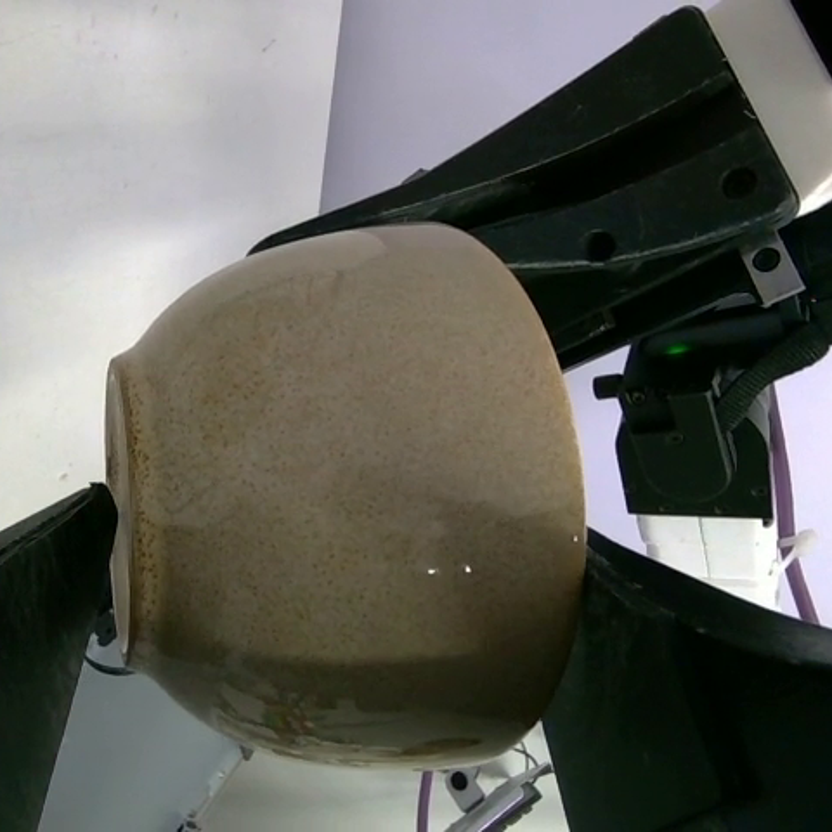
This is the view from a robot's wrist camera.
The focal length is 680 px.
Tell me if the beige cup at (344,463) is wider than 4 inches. no
